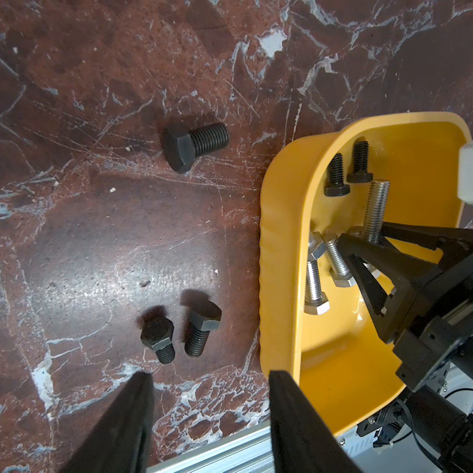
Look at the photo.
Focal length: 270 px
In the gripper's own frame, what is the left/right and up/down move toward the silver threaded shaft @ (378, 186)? Right by 13.2 centimetres / up by 2.6 centimetres.
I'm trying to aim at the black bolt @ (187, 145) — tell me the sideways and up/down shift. Left by 1.4 centimetres / up by 6.2 centimetres.
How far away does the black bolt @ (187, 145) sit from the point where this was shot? Around 15.3 centimetres.
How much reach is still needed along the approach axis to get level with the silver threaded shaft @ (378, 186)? Around 14.0 centimetres.
